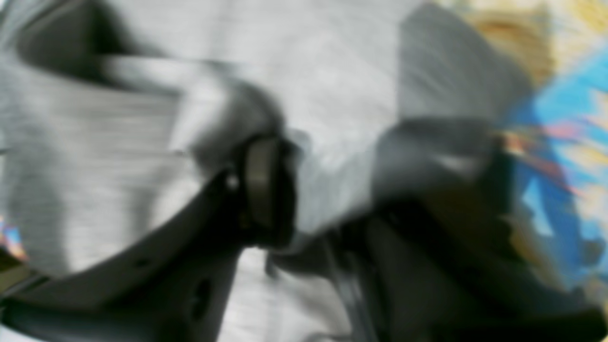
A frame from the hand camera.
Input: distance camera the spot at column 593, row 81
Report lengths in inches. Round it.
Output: Around 3 inches.
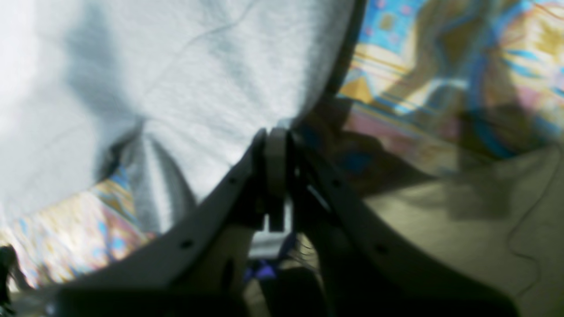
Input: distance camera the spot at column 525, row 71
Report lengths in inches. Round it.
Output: Around 4 inches.
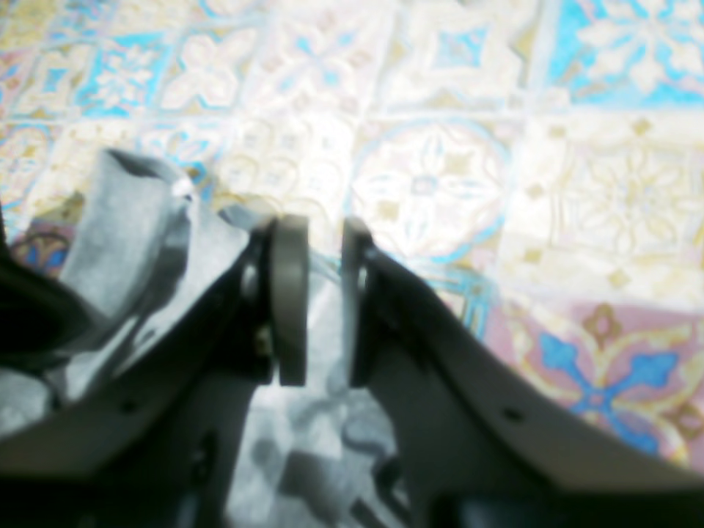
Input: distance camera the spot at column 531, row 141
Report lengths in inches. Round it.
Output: Around 8 inches.
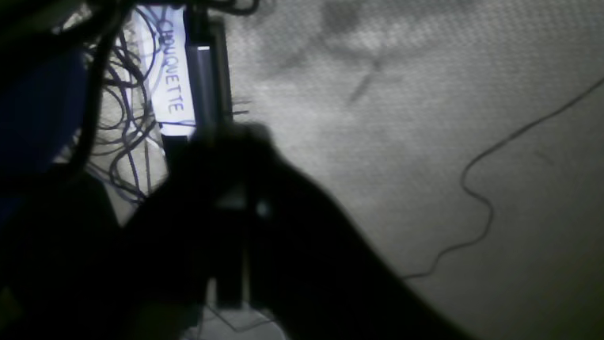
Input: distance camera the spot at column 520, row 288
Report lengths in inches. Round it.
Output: Around 39 inches.
